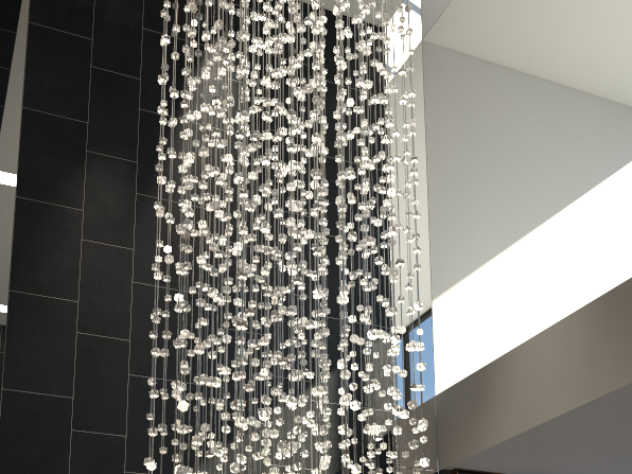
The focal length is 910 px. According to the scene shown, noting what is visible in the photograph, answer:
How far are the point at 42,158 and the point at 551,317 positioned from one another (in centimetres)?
349

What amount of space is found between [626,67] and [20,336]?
4881 millimetres

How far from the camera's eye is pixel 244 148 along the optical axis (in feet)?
13.3

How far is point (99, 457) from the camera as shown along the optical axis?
15.6 ft

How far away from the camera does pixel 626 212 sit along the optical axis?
7271mm

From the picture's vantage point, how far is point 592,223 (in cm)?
707

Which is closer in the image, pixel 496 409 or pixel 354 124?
pixel 496 409

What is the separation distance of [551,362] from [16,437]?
2818 millimetres

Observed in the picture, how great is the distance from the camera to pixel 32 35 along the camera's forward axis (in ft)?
19.0

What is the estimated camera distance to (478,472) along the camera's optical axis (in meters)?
5.58

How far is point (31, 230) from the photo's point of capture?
5.22m

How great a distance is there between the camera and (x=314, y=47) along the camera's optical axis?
4926 mm

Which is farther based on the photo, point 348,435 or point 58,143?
point 58,143

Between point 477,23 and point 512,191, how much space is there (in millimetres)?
1137

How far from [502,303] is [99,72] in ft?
9.63

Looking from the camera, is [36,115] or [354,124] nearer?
[36,115]

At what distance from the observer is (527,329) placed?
20.9 feet

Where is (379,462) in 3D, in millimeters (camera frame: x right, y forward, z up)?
(389, 5439, -1331)

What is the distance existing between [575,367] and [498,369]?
67 cm

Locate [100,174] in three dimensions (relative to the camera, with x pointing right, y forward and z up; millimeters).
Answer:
(-1239, 5561, 337)

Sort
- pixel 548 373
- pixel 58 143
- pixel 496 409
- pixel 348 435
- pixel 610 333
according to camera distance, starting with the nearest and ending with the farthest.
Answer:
pixel 348 435 → pixel 610 333 → pixel 548 373 → pixel 496 409 → pixel 58 143

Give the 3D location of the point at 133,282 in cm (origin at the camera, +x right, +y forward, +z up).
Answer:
(-104, 533, -25)

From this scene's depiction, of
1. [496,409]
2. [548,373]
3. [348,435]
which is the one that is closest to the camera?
[348,435]
